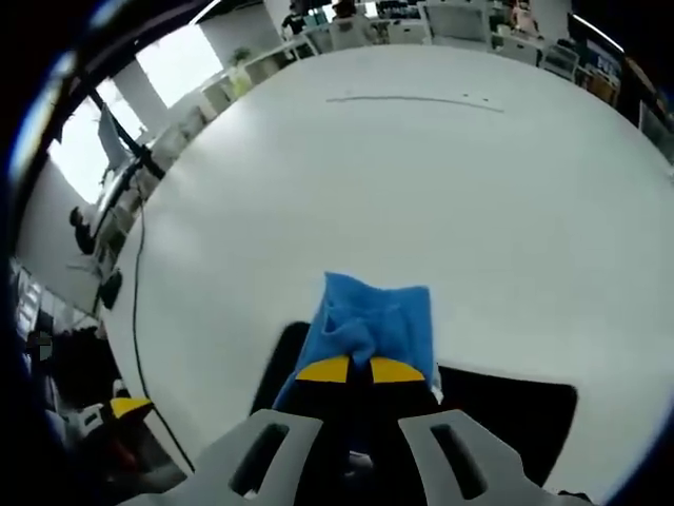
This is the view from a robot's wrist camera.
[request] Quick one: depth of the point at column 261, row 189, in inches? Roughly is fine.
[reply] Around 9 inches.
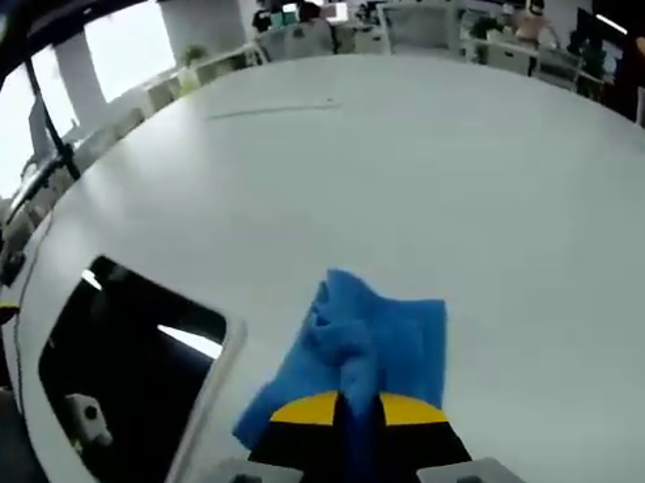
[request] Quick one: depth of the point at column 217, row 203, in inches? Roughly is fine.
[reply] Around 10 inches.
